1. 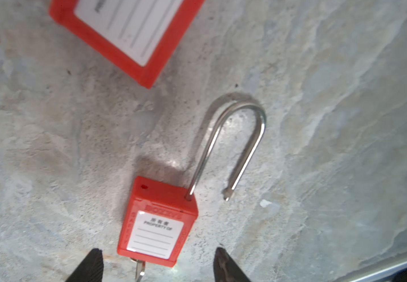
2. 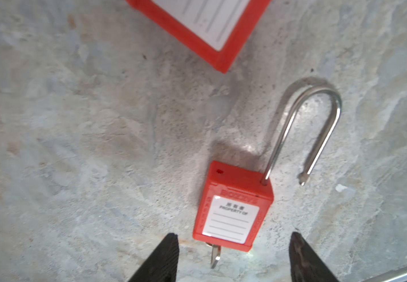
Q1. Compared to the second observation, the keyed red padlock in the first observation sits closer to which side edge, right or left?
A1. left

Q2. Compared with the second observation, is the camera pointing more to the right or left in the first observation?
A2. right

